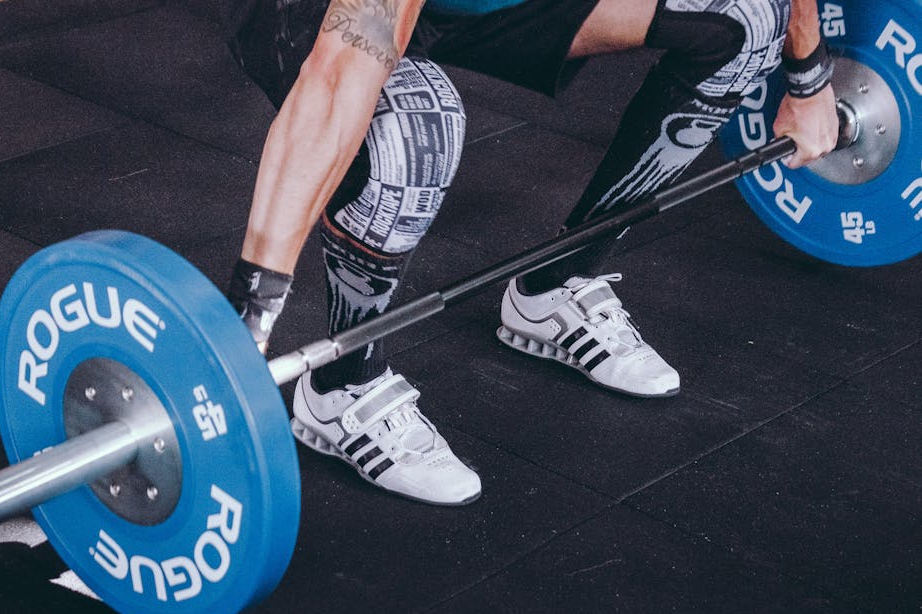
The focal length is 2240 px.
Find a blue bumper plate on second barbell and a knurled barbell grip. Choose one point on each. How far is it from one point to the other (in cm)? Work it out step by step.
Blue bumper plate on second barbell: pixel (201, 410), depth ≈ 233.4 cm
Knurled barbell grip: pixel (522, 262), depth ≈ 274.4 cm
Offset in the image plane ≈ 40.3 cm
Depth offset = 274.4 - 233.4 = 41.0 cm
Distance = sqrt(offset in the image plane^2 + depth offset^2) = sqrt(40.3^2 + 41.0^2) = 57.5 cm
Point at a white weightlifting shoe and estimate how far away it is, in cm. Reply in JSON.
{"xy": [383, 439], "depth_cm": 284.8}
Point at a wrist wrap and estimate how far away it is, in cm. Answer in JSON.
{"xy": [257, 297], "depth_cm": 245.6}
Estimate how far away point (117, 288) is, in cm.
235.0
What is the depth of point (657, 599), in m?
2.656
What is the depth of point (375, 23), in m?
2.480
